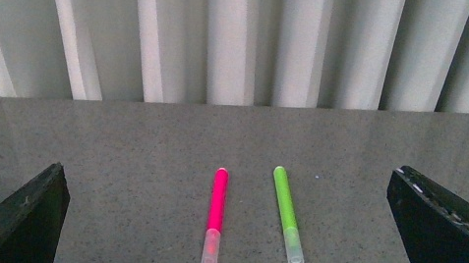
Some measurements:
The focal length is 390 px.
The pink pen @ (214, 209) is located 35.1 centimetres from the end effector's fingertips.
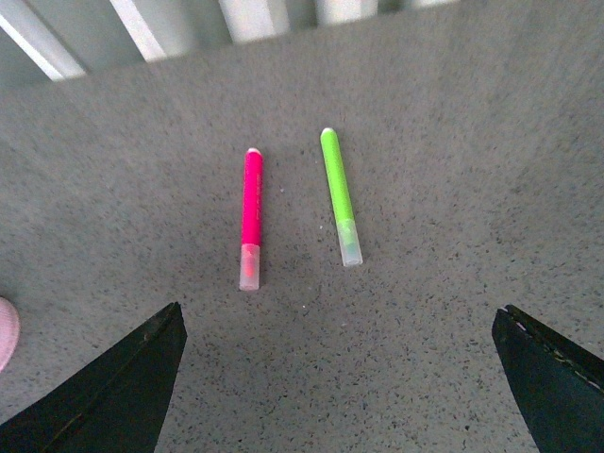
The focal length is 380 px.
The green marker is located 22.1 centimetres from the end effector's fingertips.
